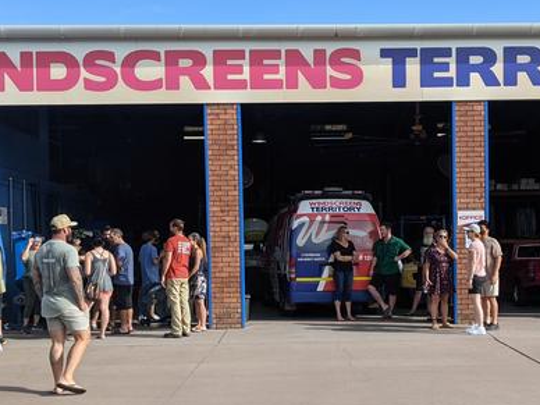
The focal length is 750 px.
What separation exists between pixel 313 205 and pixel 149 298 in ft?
11.6

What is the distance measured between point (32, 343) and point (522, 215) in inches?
620

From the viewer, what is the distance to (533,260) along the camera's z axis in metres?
15.6

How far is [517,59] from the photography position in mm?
12479

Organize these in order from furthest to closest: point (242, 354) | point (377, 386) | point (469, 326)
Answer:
point (469, 326)
point (242, 354)
point (377, 386)

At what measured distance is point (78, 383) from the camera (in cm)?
855

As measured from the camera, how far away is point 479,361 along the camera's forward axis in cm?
921

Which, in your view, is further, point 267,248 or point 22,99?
point 267,248

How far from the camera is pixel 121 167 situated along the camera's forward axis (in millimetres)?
23279

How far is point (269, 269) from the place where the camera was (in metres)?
17.0

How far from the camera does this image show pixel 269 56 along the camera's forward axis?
12.6 metres

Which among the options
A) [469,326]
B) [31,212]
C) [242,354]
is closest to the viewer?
[242,354]

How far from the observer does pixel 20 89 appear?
41.5ft

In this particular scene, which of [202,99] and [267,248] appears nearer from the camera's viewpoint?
[202,99]

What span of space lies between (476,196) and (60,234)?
24.1 feet

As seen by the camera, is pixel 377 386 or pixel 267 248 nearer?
pixel 377 386

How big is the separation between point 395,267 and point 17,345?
6.54 meters

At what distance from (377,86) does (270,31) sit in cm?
201

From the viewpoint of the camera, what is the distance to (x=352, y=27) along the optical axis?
12483 millimetres

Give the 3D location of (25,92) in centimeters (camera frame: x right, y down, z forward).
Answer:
(-400, -180, 1266)

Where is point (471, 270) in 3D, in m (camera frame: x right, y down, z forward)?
(3.12, 1.06, 11.45)

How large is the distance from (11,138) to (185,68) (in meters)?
4.29

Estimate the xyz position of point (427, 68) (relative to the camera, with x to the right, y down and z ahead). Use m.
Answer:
(2.66, -2.25, 12.57)
